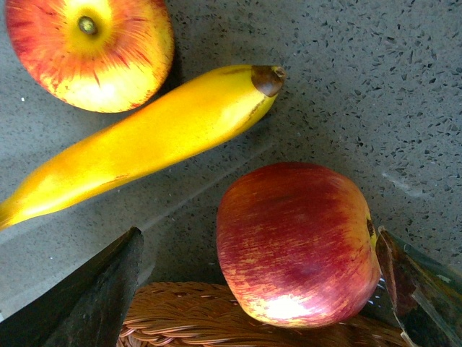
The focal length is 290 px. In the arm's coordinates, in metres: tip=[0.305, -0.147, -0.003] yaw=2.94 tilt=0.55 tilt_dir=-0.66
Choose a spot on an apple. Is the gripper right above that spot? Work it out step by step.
Apple: pixel (296, 243)
Going straight down, the gripper lands at: (262, 231)
Gap right in the picture: about 0.013 m
Gap up in the picture: about -0.002 m
Picture right, in the arm's axes = (cos(yaw), sin(yaw)) = (cos(2.94), sin(2.94)) = (-0.980, 0.200)
Picture up, in the arm's axes = (-sin(yaw), cos(yaw)) = (-0.200, -0.980)
Move = gap right * picture right + gap up * picture up = 0.013 * (-0.980, 0.200) + (-0.002) * (-0.200, -0.980) = (-0.012, 0.005) m
Goal = tip + move = (0.305, -0.147) + (-0.012, 0.005) = (0.293, -0.142) m
Distance to move = sqrt((-0.012)^2 + 0.005^2) = 0.013 m
Lined up (within 0.02 m)? 0.013 < 0.02, so yes
